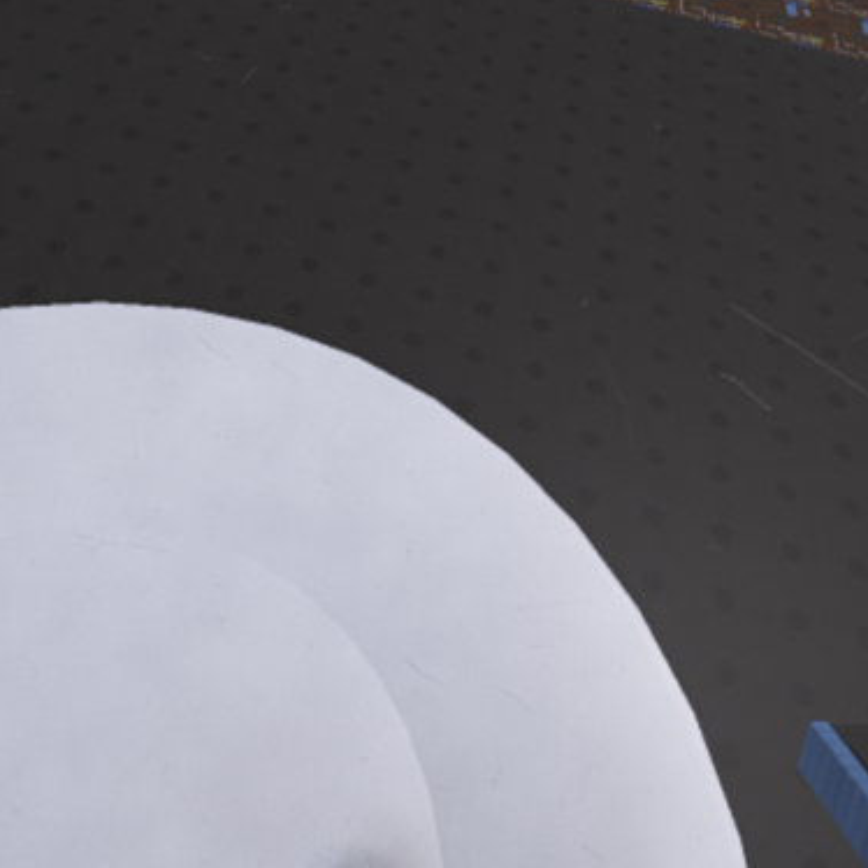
* **pre-approach TCP alignment for the point at x=186, y=391 (mm):** left 49 / up 6
* **the point at x=186, y=391 ahead of fingertips along the approach axis (mm):** 106
* **offset from gripper axis to the point at x=562, y=794 (mm):** right 35 / down 58
* **L/R of the point at x=625, y=534 w.r.t. gripper:** right
